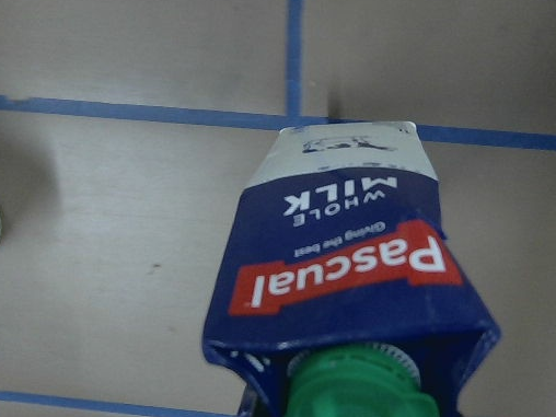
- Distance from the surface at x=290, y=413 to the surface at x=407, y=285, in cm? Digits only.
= 3.9
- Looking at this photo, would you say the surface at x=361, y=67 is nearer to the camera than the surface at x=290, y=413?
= No
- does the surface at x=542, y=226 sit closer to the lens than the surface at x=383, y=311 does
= No
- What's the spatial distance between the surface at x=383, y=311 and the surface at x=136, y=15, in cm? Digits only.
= 27.2
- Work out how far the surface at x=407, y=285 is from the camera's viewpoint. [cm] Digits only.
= 11.4
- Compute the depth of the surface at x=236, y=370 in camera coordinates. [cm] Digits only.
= 11.4
